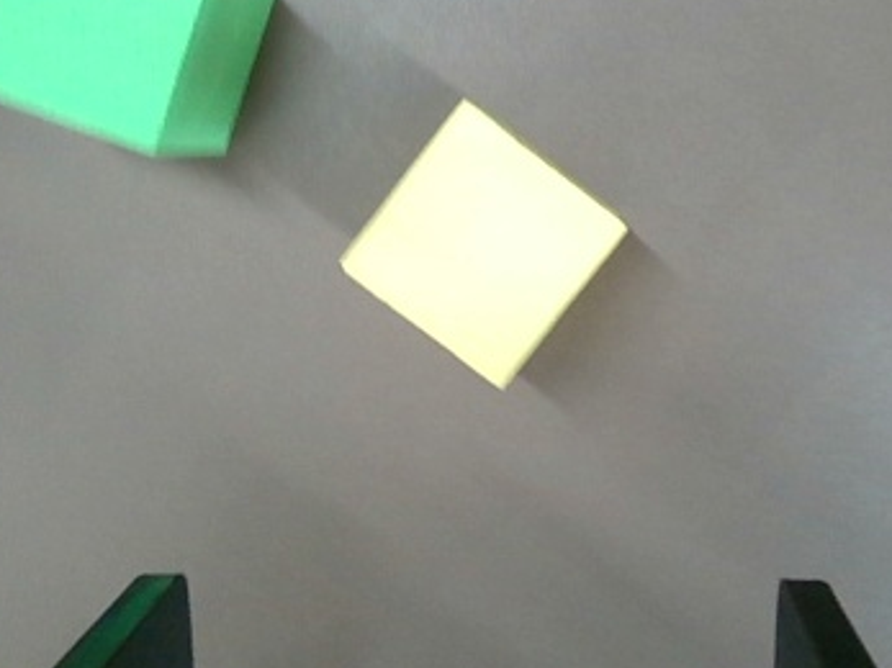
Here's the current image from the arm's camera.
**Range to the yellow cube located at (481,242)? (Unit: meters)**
0.294 m

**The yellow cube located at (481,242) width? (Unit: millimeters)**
62 mm

